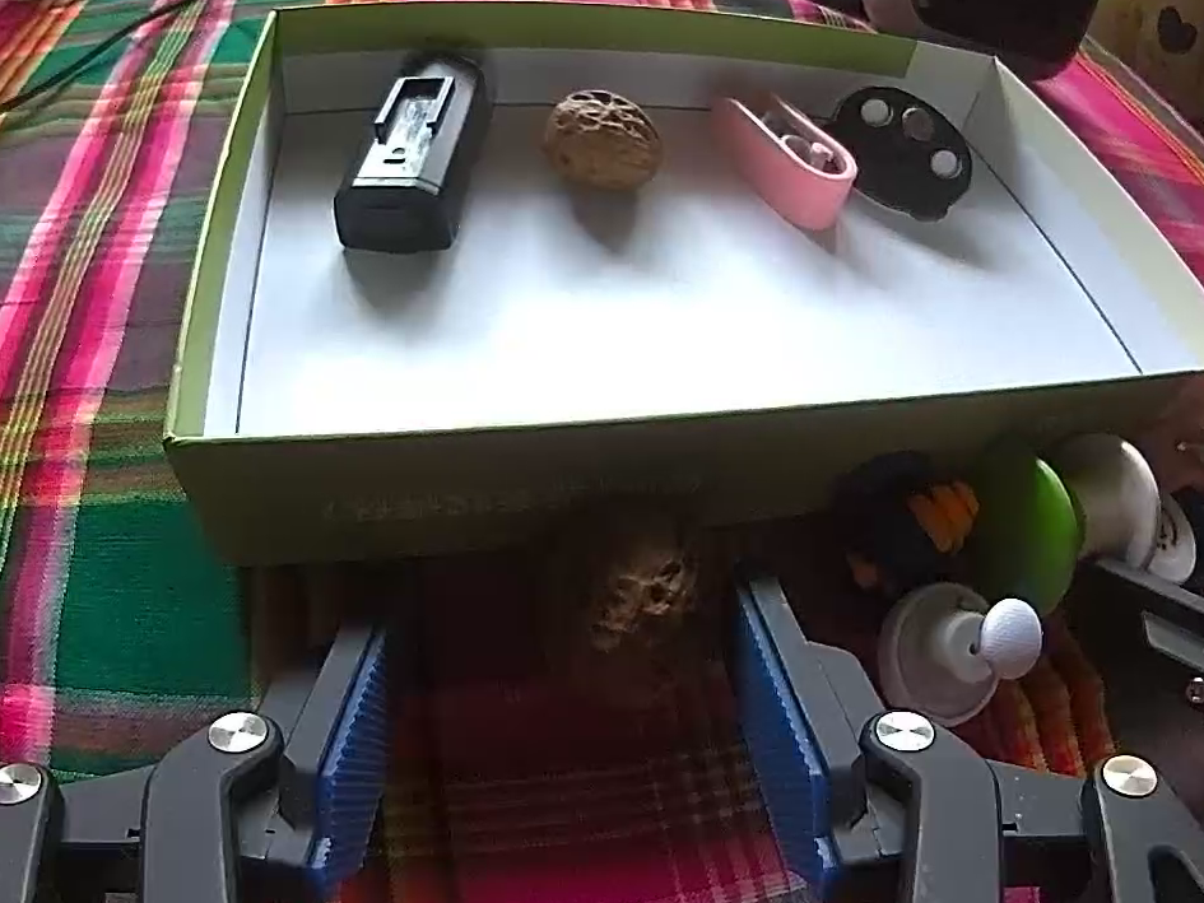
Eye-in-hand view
(1) How wide must the gripper open to fit around the walnut at pixel (600,138)? In centimetres, please.
Solution: around 2.9 centimeters
(2) depth from camera for the walnut at pixel (600,138)
In centimetres, please.
Solution: around 18.3 centimeters
(3) how far between the walnut at pixel (600,138) and the pink clip at pixel (798,167)
In centimetres, please.
Solution: around 5.4 centimeters
